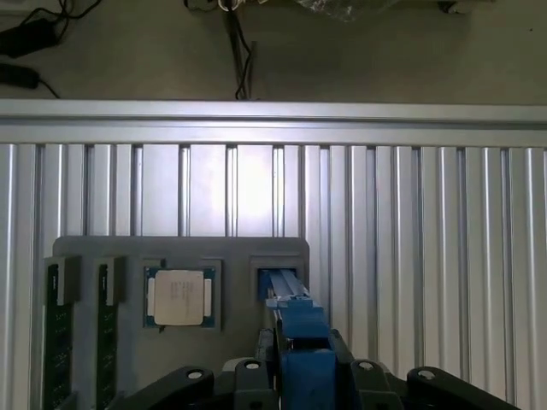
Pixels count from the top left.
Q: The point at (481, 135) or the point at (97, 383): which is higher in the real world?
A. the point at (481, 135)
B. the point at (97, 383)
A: B.
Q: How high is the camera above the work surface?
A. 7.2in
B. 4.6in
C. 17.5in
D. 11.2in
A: D.
